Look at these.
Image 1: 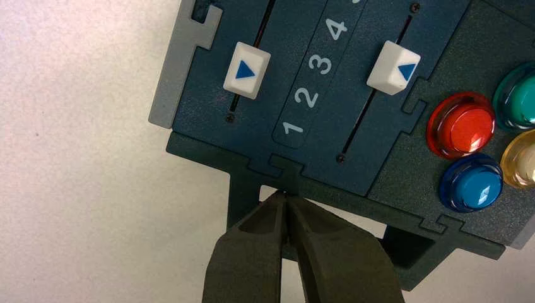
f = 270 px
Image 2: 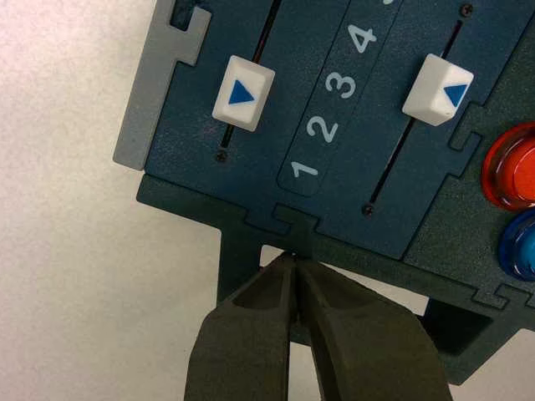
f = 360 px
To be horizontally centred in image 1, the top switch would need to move left.
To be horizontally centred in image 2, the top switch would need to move left.
